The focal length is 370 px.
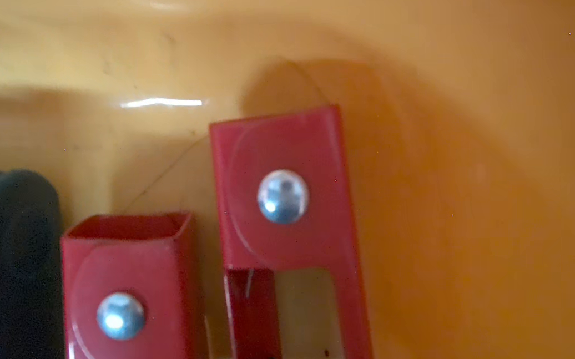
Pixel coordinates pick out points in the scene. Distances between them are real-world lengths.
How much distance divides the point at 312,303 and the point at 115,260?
2.02 inches

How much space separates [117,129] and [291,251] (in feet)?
0.175

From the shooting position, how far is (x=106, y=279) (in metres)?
0.077

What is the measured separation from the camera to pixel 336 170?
0.076 m

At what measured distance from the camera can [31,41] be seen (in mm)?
88

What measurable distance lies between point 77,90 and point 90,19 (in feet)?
0.054

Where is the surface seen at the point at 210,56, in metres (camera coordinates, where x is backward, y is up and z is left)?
(-0.088, 0.027, 0.019)

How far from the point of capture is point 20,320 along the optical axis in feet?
0.272

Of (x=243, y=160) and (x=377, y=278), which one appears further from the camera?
(x=377, y=278)

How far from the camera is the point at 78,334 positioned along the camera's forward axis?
7.8cm

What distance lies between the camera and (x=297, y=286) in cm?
10.0

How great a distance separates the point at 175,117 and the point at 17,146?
0.043 m

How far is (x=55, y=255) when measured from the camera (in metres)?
0.092

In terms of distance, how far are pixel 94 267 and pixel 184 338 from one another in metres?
0.024

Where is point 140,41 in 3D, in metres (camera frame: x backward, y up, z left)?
(-0.088, 0.031, 0.036)

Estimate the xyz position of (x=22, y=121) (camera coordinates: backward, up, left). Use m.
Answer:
(-0.092, 0.014, 0.069)

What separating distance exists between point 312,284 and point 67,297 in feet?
0.191

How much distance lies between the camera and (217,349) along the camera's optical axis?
0.100 meters

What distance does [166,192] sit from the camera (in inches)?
3.79
